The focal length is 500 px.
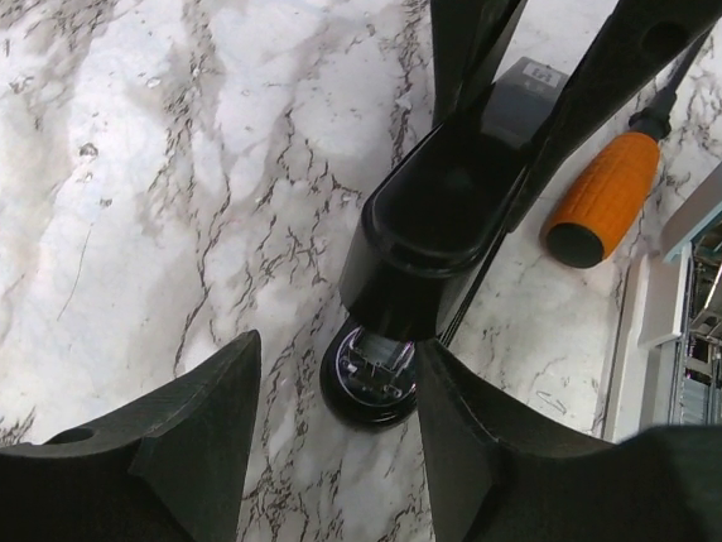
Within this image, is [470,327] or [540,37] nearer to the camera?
[470,327]

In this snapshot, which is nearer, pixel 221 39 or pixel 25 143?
pixel 25 143

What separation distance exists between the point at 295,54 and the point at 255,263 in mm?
103

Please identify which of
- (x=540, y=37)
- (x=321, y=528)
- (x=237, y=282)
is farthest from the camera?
(x=540, y=37)

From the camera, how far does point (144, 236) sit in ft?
0.61

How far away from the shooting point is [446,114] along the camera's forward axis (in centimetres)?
14.3

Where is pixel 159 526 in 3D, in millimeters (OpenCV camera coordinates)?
(-30, 38, 73)

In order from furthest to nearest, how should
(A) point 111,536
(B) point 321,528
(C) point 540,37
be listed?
(C) point 540,37
(B) point 321,528
(A) point 111,536

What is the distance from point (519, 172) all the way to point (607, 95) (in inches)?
1.01

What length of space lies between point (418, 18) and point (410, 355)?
0.568 ft

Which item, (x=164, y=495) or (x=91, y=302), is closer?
(x=164, y=495)

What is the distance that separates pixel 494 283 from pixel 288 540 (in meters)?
0.12

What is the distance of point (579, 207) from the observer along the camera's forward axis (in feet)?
0.60

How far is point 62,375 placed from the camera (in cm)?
16.6

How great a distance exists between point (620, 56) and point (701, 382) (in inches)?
4.56

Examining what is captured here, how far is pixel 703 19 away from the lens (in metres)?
0.09

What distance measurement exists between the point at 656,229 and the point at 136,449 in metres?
0.22

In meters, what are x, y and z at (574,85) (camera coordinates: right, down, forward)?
(0.050, -0.044, 0.117)

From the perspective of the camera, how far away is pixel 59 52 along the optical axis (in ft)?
0.70

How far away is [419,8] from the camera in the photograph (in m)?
0.24

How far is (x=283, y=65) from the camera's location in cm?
22.3

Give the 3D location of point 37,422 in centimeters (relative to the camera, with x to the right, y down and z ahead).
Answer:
(-10.7, 5.0, 16.0)

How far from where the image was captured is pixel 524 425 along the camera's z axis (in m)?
0.08
